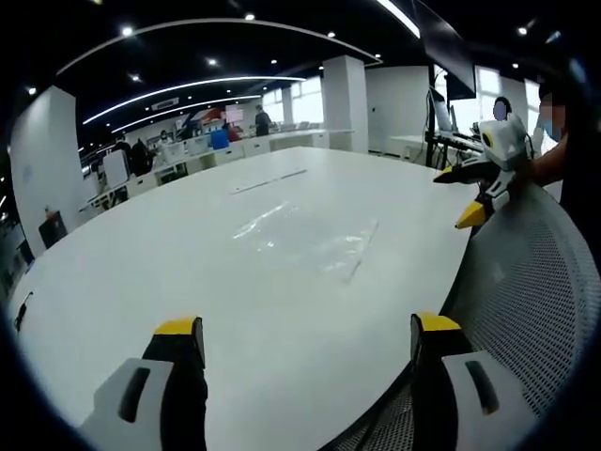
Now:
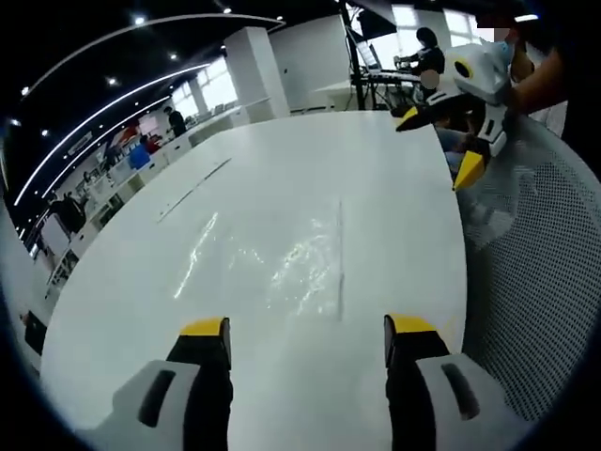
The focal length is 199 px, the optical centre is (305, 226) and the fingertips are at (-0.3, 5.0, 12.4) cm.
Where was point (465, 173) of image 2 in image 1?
[467, 215]
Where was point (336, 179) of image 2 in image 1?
[380, 209]
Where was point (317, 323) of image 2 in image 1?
[328, 286]
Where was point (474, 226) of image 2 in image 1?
[471, 262]
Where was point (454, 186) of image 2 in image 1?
[457, 223]
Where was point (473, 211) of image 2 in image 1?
[475, 252]
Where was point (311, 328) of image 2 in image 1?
[322, 290]
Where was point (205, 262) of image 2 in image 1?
[256, 232]
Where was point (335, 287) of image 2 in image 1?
[351, 268]
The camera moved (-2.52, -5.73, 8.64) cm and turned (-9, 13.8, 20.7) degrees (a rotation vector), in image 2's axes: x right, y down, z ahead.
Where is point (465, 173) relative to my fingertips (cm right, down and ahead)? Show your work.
Match in image 1: (467, 215)
Lens distortion: noticeable, but triangulation still works here
With the camera's turn undone = (467, 215) rotated by (9, -13.8, -20.7) degrees = (387, 144)
Disparity in x = 387 - 465 = -78 px
Pixels from centre = 387 - 305 = 82 px
Depth = (focal length × move right - pixels from centre × move ahead) / disparity = (199 × (-2.52) - 82 × 8.64) / (-78) = (-501.48 - 708.48) / (-78) = -1209.96 / (-78) = 15.5 cm
Right of the camera ≈ 17.0 cm
Down from the camera ≈ -5.7 cm
From the fingertips = (right, down, depth) - fingertips = (17.0, -5.7, 15.5) - (-0.3, 5.0, 12.4) = (17.3, -10.7, 3.1) cm
Is that point where the fingertips would close? no
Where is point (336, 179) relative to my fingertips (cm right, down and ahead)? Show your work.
Match in image 1: (380, 209)
Lens distortion: too large to triangulate
Depth by eye ≈ 34.0 cm
Right of the camera ≈ 5.4 cm
Down from the camera ≈ -8.3 cm
From the fingertips = (right, down, depth) - fingertips = (5.4, -8.3, 34.0) - (-0.3, 5.0, 12.4) = (5.7, -13.3, 21.6) cm
Is that point where the fingertips would close? no
